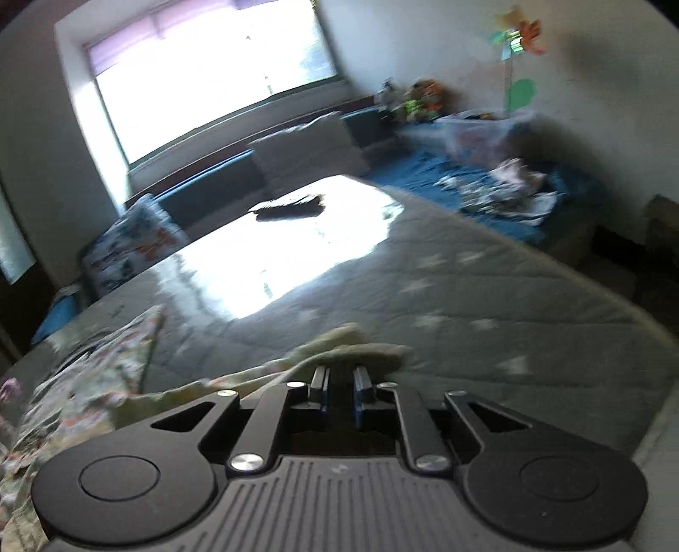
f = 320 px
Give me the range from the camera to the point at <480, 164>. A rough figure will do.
126 centimetres.
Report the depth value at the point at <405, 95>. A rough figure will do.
170 centimetres.
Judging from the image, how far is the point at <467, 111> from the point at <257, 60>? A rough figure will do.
191 centimetres.
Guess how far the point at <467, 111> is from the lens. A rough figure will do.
138 centimetres.
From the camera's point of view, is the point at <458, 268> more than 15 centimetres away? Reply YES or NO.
YES.
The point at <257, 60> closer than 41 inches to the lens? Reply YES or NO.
NO.
